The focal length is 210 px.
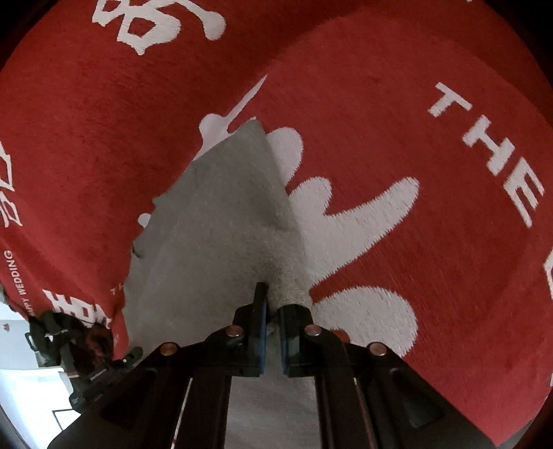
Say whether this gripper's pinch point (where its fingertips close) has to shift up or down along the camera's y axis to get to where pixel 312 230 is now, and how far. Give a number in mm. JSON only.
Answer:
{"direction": "up", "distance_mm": 39}

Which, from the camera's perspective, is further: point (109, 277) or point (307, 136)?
point (109, 277)

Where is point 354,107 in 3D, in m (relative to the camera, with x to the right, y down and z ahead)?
(0.060, -0.092, 0.127)

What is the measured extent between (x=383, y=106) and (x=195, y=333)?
0.868ft

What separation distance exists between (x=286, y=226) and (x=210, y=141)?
0.159m

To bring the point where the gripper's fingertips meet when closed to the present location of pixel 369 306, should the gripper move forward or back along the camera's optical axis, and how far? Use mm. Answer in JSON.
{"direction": "back", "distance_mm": 26}

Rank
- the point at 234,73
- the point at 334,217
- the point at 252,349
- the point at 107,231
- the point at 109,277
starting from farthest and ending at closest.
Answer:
the point at 109,277, the point at 107,231, the point at 234,73, the point at 334,217, the point at 252,349

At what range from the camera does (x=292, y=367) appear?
70mm

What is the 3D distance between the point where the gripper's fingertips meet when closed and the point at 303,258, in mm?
29

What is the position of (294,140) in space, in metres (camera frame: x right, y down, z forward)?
(0.018, -0.073, 0.153)

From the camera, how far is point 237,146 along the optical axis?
18.8 centimetres

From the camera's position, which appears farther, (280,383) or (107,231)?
(107,231)

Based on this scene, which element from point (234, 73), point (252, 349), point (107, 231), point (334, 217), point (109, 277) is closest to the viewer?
point (252, 349)

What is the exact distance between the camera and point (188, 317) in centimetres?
20.9

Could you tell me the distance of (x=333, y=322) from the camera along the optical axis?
0.374 feet

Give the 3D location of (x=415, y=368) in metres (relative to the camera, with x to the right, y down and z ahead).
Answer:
(0.079, 0.074, 0.080)

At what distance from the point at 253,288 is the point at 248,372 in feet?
0.286

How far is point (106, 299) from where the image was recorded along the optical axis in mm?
411

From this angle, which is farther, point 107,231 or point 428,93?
point 107,231

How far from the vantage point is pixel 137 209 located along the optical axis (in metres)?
0.290

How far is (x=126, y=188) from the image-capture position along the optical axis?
248mm

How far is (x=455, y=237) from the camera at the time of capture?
80 millimetres

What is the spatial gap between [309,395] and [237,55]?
313 millimetres

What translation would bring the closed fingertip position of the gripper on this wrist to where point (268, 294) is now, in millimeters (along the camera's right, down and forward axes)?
(-3, 1, 2)

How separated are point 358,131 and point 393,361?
0.438ft

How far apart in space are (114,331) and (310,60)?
2.689 feet

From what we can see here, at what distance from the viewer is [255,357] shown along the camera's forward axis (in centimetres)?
7.2
